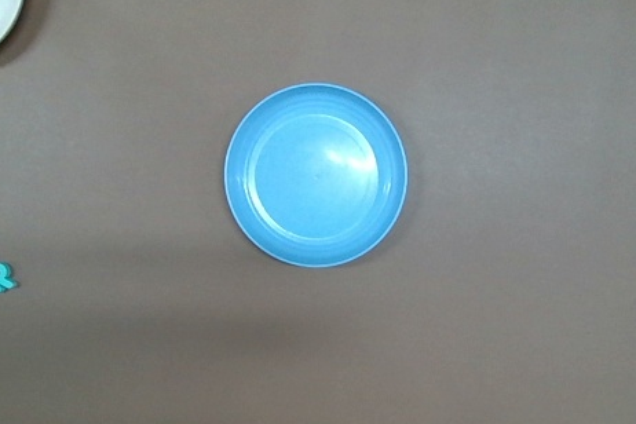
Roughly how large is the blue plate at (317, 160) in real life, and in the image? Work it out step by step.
True size ≈ 19.6 cm
Opposite edges: (315, 84), (315, 266)
Size in the image = 266 − 84 = 182 px
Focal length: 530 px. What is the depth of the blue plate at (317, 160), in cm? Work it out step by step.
Depth = focal length × true size / size in the image = 530 × 19.6 / 182 = 57.1 cm
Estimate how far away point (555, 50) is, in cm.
57.1
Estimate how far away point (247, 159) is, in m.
0.587
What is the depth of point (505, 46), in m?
0.573
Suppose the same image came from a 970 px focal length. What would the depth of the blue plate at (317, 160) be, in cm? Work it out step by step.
Depth = focal length × true size / size in the image = 970 × 19.6 / 182 = 104.5 cm
